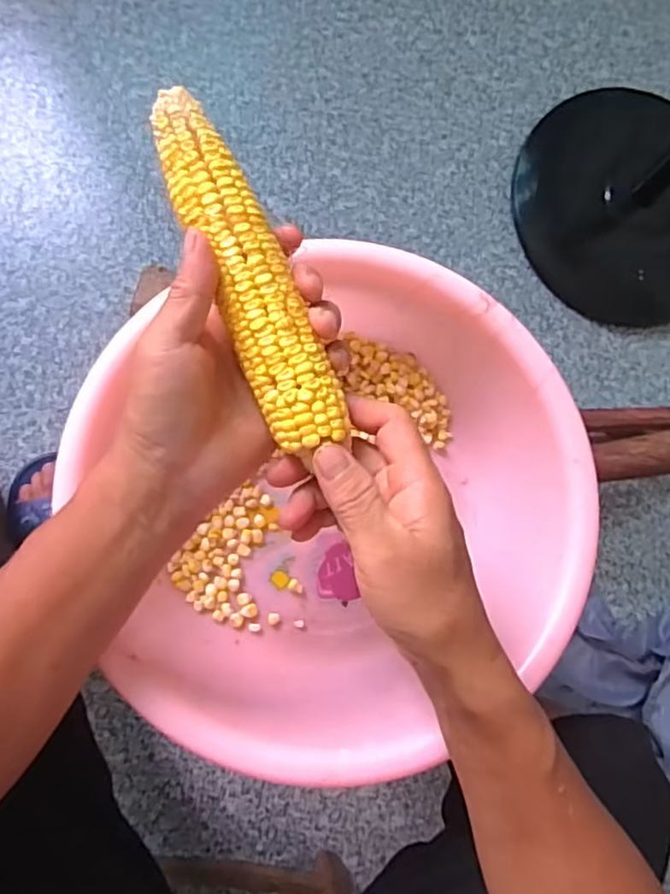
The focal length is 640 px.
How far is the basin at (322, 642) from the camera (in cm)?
42.8
